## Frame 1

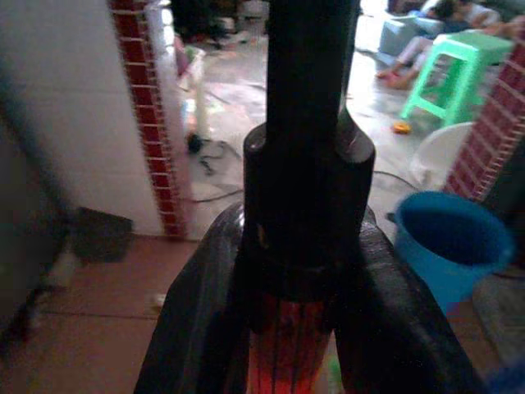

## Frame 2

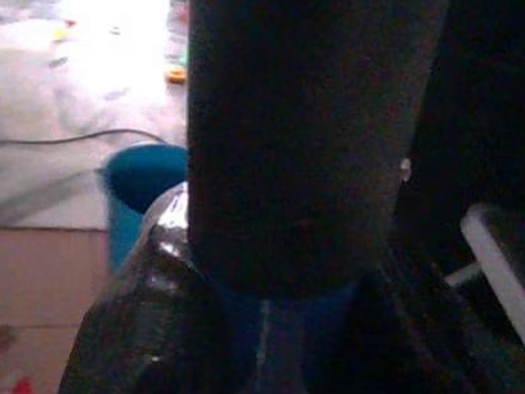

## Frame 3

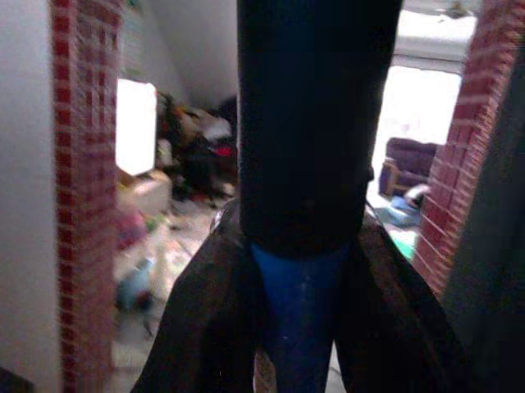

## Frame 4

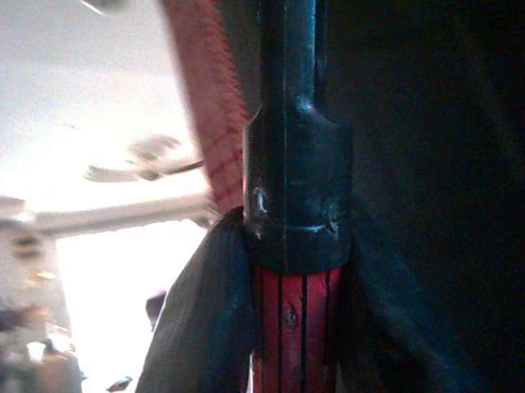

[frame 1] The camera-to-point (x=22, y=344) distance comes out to 812 mm.
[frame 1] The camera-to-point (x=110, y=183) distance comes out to 934 mm.
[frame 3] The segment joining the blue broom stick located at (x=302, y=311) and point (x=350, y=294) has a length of 11 mm.
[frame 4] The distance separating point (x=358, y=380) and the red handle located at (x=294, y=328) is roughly 15 mm.
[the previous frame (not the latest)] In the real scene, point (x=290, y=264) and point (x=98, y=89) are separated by 824 mm, point to point.
